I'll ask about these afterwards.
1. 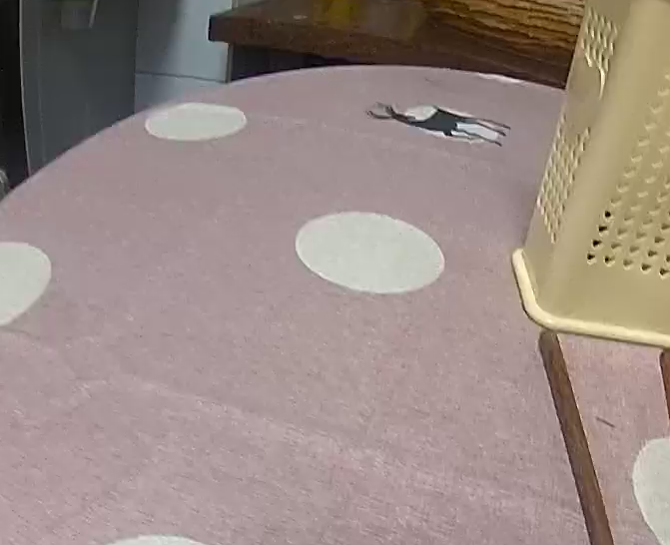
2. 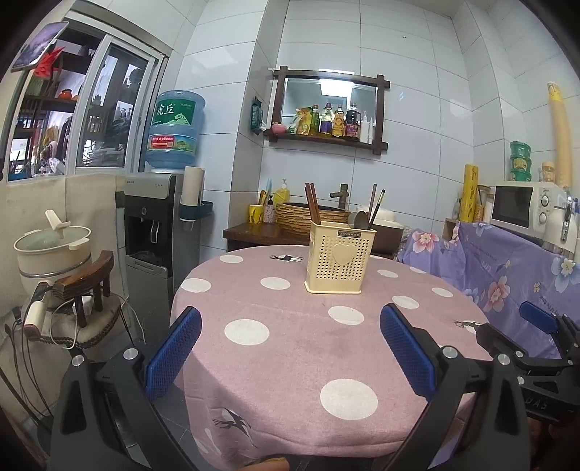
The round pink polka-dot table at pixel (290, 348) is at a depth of 30.2 centimeters.
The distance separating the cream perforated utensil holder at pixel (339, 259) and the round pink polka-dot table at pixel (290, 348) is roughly 23.8 centimeters.
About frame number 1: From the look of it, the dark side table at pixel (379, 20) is 78.4 centimeters from the camera.
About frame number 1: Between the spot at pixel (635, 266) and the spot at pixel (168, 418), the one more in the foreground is the spot at pixel (168, 418).
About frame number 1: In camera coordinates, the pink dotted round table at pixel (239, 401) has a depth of 20.7 centimeters.
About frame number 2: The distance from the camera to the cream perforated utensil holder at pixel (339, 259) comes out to 47.8 centimeters.
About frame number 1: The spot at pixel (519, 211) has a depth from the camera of 34.8 centimeters.
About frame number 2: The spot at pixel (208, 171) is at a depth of 104.7 centimeters.
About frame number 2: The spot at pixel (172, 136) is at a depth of 80.5 centimeters.
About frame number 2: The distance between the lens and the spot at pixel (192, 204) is 87.3 centimeters.
